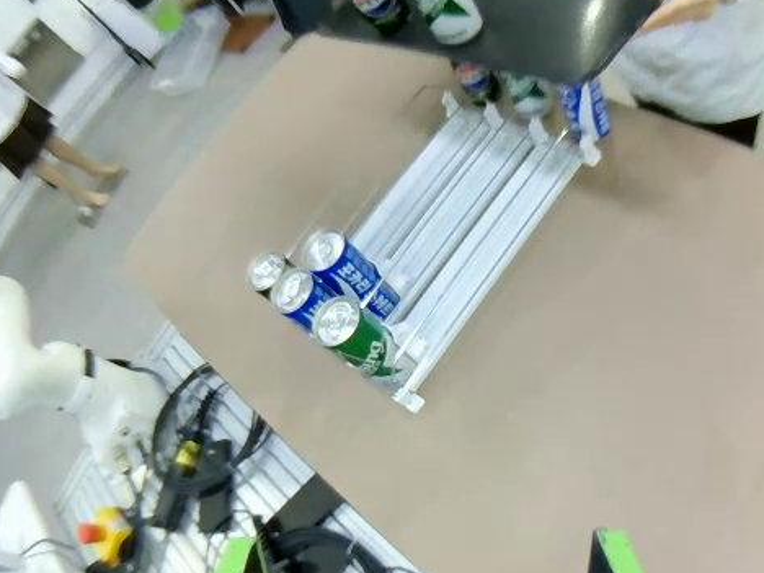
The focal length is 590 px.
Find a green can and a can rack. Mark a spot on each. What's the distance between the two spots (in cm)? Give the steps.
Green can: pixel (346, 328), depth ~ 54.6 cm
Can rack: pixel (462, 209), depth ~ 72.0 cm
Gap across the image ~ 19.4 cm
Depth gap = 72.0 - 54.6 = 17.4 cm
Distance = sqrt(gap across the image**2 + depth gap**2) = sqrt(19.4**2 + 17.4**2) = 26.1 cm
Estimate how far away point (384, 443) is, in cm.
65.2
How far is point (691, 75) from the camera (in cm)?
71.7
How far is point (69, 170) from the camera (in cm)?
322.1
